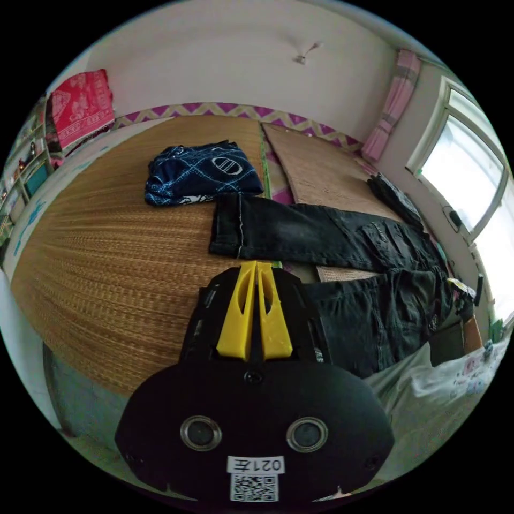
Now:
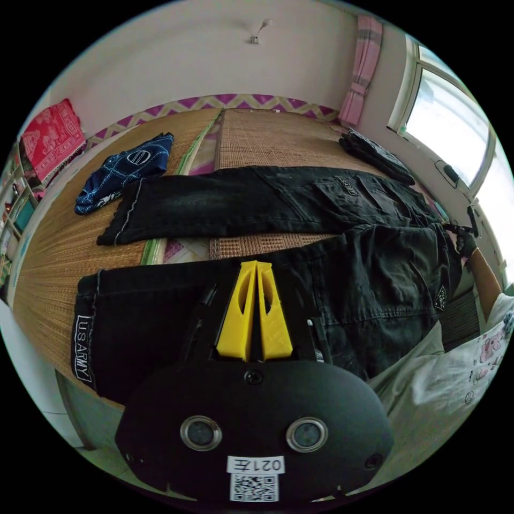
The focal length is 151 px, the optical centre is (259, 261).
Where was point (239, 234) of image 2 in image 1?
[332, 266]
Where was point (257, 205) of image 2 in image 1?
[337, 245]
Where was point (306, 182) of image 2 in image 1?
[358, 228]
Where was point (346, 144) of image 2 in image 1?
[375, 188]
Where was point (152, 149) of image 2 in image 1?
[240, 161]
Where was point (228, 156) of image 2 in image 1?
[300, 189]
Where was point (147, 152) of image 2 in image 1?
[237, 164]
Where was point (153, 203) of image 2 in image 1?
[262, 223]
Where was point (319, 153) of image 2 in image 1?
[358, 197]
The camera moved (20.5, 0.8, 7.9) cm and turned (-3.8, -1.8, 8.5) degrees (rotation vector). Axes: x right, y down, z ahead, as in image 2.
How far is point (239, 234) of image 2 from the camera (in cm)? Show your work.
Same point in image 1: (332, 266)
Lens distortion: too large to triangulate
Depth ≈ 23.4 cm
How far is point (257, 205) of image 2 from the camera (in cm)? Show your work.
Same point in image 1: (337, 245)
Lens distortion: too large to triangulate
Depth ≈ 26.7 cm
